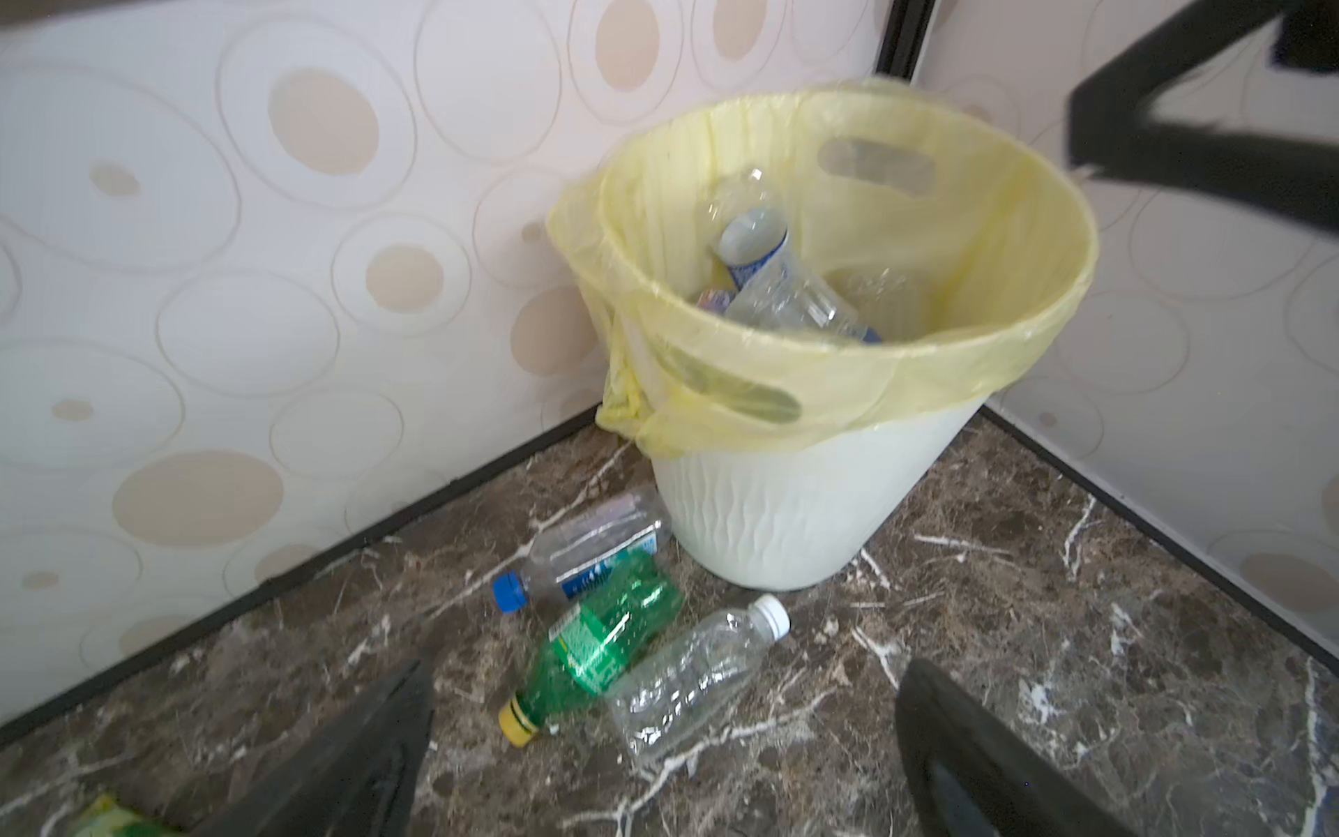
Operator: To list the yellow cap at 518,730 ahead of the white cap at 764,608 when naming things across the image from one edge to the other, which edge, left or right, do you begin at?
Robot: Left.
Operator: If your gaze crosses the photo side to side and lands on the white cap at 764,608 earlier than the yellow cap at 518,730, which edge is it heading toward, right or left?
Robot: Left.
